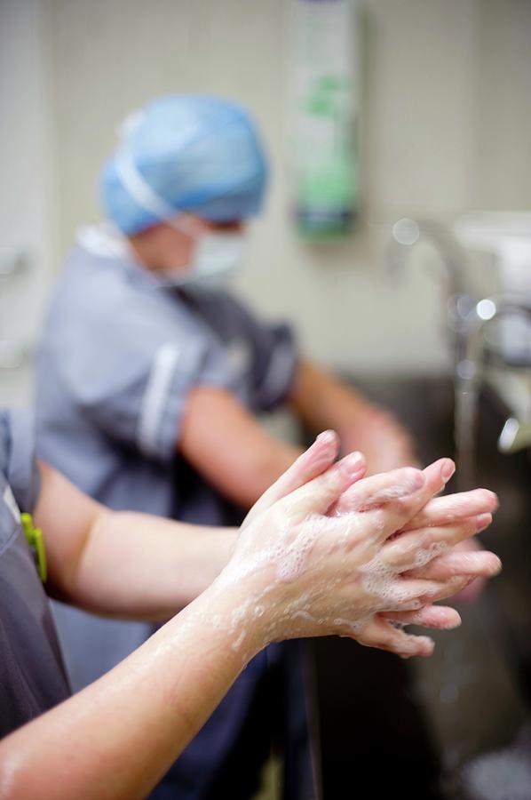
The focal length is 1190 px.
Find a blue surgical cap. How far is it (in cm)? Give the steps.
Location: (187, 163)
Edge pixels: (100, 184), (260, 145)
Size in the image = √((260 − 100)² + (184 − 145)²) = 165 px
Physical size ≈ 19.8 cm
Depth = focal length × physical size / size in the image = 1190 × 19.8 / 165 = 142.8 cm
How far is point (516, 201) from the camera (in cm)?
200.1
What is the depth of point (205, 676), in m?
0.90
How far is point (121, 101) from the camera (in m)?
2.03
